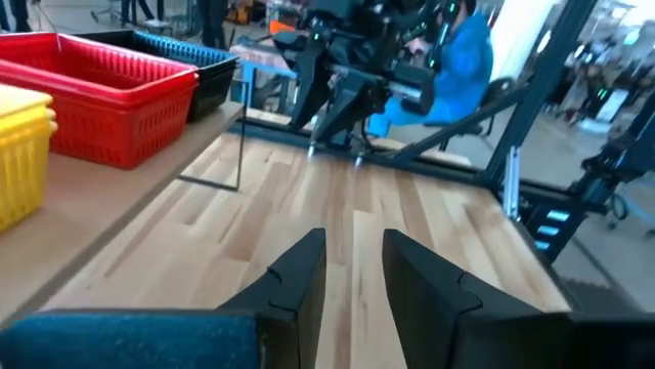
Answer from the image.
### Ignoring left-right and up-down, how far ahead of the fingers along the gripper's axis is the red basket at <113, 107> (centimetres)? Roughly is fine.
14 centimetres

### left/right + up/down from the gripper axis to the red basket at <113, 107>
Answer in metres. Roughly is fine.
0.17 metres to the left; 0.03 metres up

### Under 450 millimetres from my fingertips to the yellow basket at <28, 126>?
yes

